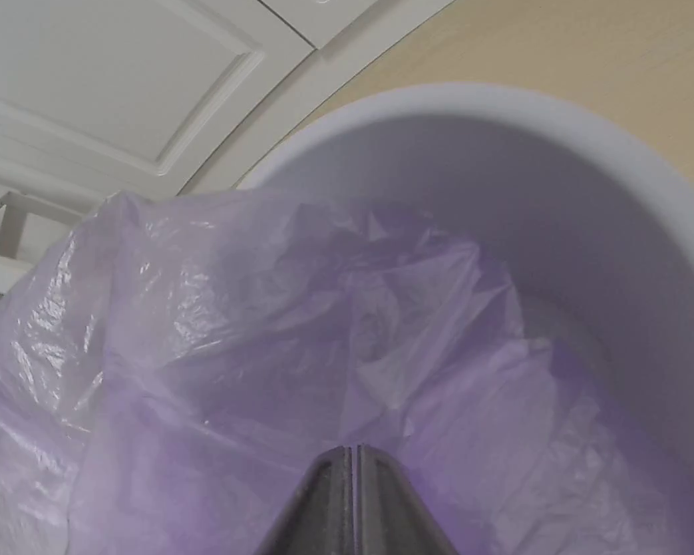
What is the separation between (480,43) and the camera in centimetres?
36.7

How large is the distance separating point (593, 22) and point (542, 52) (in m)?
0.072

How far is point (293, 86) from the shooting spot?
0.493 meters

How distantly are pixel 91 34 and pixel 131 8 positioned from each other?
0.066 m

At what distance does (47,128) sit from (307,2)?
1.441 feet

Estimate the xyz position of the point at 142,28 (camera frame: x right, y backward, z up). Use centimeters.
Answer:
(-26.1, -34.0, 31.7)

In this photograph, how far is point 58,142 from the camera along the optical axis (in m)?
0.438

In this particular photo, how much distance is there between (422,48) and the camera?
1.397 ft

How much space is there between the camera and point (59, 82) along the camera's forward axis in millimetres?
357

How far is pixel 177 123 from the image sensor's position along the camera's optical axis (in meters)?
0.491

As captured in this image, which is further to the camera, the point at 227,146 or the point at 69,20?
the point at 227,146

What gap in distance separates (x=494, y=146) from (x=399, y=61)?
1.482 ft

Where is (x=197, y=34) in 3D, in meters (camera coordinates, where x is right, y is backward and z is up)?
(-0.197, -0.373, 0.318)

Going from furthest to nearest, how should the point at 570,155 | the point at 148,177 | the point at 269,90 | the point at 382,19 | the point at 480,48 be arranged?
the point at 148,177 > the point at 269,90 > the point at 382,19 > the point at 480,48 > the point at 570,155

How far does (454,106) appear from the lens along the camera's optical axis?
90mm

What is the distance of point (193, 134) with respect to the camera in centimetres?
52.0

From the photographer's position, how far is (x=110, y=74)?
379 millimetres

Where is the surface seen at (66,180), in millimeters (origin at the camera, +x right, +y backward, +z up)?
(-511, -510, 176)

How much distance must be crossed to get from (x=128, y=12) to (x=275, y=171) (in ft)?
1.363

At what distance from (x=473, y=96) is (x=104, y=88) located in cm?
54.1

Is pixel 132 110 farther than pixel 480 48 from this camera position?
Yes

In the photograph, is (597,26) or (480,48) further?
(480,48)

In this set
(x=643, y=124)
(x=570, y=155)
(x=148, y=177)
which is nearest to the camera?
(x=570, y=155)
